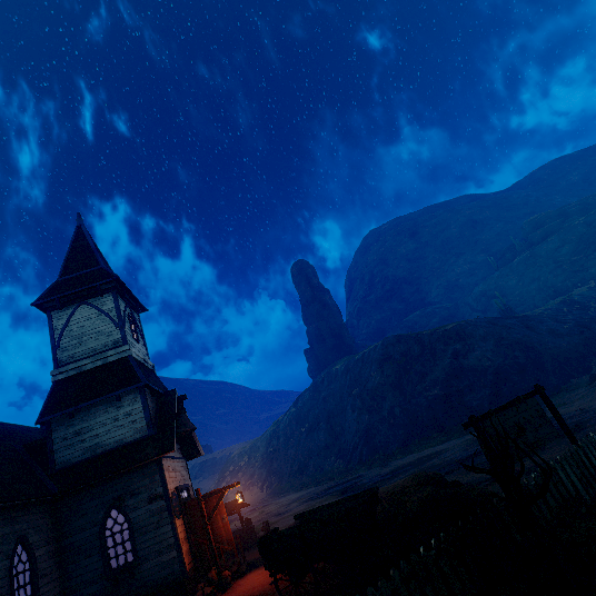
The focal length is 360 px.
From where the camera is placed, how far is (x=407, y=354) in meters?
44.9

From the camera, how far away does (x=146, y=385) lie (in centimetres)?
1461

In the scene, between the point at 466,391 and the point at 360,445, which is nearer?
the point at 466,391

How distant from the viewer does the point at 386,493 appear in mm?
7623

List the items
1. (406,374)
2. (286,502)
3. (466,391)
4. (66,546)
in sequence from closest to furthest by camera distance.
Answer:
(66,546) < (286,502) < (466,391) < (406,374)

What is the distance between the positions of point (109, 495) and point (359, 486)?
16126 mm

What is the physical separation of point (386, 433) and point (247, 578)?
26.7 meters

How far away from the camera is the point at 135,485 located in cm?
1283

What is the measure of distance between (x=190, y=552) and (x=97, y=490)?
166 inches

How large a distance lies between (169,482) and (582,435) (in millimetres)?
15687

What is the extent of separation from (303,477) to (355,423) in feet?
32.7

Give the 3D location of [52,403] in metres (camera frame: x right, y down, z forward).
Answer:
(-10.13, 4.36, 13.93)

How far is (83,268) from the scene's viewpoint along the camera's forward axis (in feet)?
58.2

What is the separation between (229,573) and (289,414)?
50076mm

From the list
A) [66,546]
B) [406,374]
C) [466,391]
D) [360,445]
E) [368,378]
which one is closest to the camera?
[66,546]

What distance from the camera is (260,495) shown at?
151ft

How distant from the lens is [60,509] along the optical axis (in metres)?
12.3

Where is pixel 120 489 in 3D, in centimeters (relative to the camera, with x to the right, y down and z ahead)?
(-667, 722, 1274)

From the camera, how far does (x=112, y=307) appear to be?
53.6 feet

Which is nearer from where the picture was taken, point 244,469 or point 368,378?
point 368,378

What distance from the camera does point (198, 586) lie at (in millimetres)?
12058

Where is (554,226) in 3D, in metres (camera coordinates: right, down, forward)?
(44.28, -12.26, 65.17)

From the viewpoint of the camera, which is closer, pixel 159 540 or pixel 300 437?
pixel 159 540
